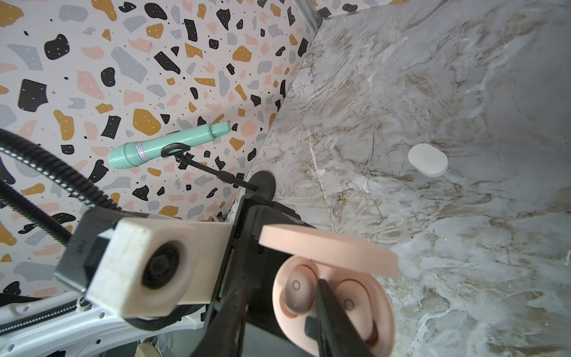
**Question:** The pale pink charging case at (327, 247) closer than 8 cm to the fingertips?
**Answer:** yes

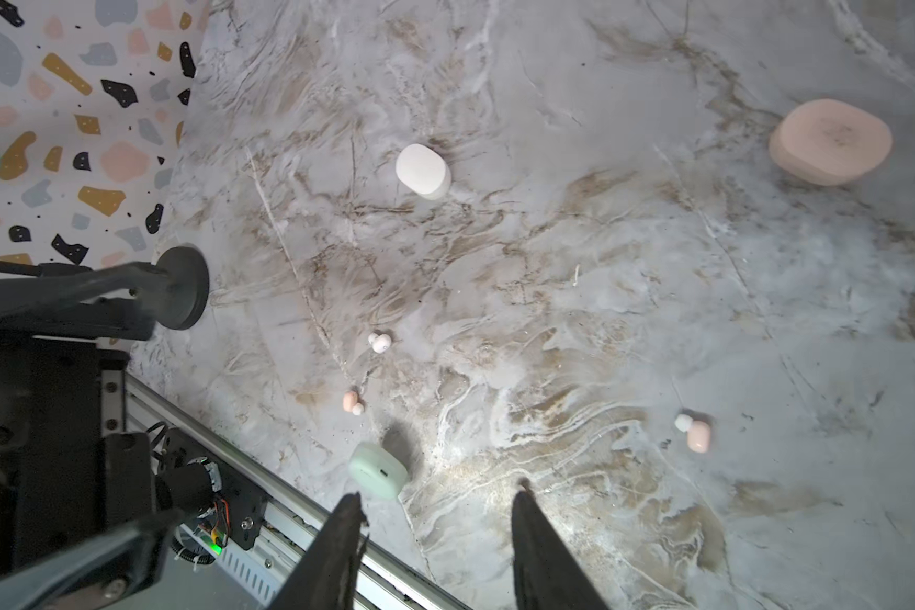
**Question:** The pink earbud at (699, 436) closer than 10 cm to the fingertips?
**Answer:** no

